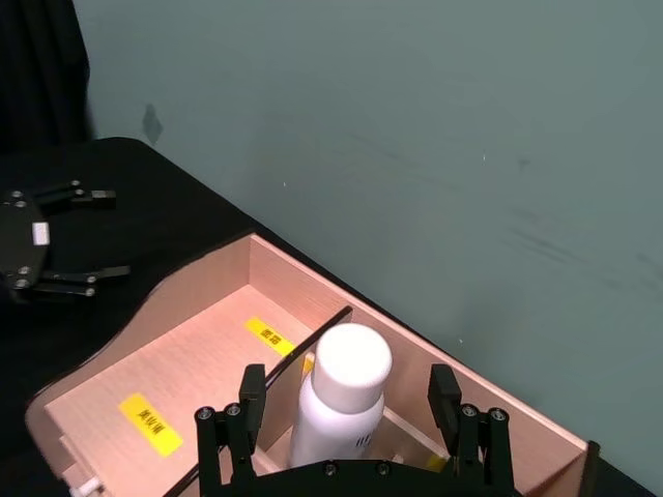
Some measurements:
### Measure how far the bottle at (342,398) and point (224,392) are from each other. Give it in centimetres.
12.9 centimetres.

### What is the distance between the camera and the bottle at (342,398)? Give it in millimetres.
181 millimetres.

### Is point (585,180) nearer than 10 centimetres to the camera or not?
Nope.

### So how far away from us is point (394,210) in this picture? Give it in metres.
0.444 metres.

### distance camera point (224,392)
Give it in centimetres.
27.8 centimetres.

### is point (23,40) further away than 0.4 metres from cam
Yep.

